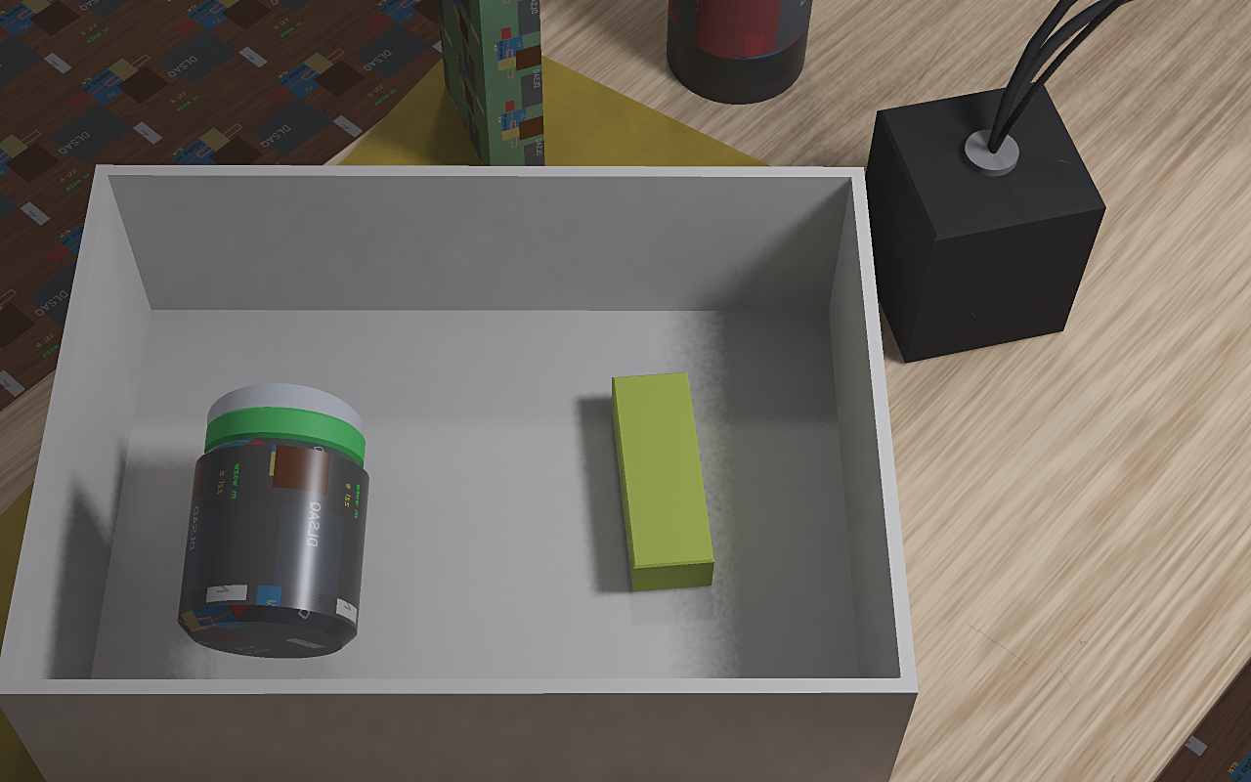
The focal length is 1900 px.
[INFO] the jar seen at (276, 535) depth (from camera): 833 millimeters
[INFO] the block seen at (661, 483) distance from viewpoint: 987 millimeters
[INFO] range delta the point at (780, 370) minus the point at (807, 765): 172 millimeters
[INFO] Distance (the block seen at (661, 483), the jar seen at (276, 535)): 231 millimeters
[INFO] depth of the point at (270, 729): 850 millimeters
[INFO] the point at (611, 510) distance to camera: 1009 millimeters
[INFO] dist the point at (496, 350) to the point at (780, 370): 160 millimeters
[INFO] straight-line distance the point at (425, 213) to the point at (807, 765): 353 millimeters
